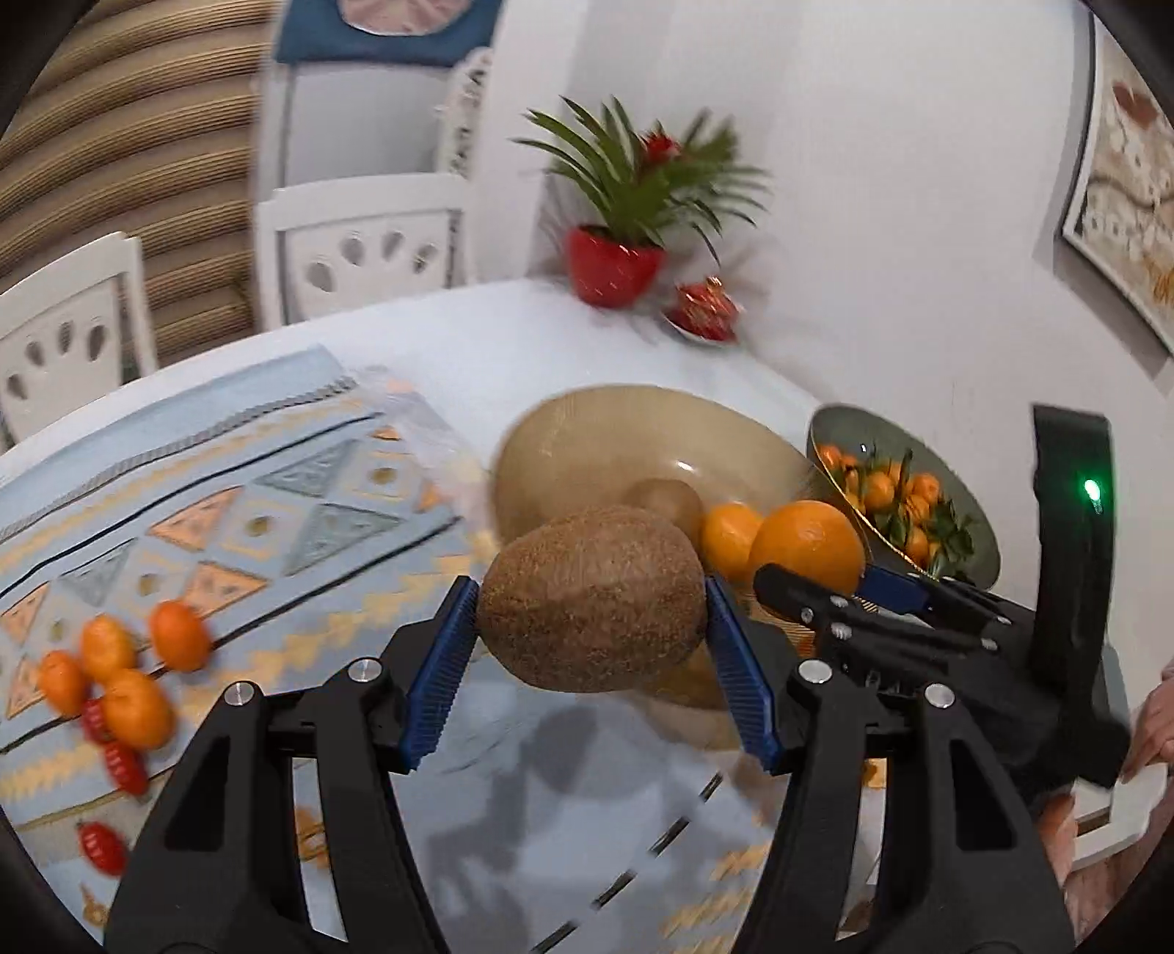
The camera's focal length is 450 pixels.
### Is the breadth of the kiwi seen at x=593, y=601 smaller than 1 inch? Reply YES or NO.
NO.

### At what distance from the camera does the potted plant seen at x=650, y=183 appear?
Around 20.9 inches.

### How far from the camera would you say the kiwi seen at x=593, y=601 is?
Around 4.0 inches.

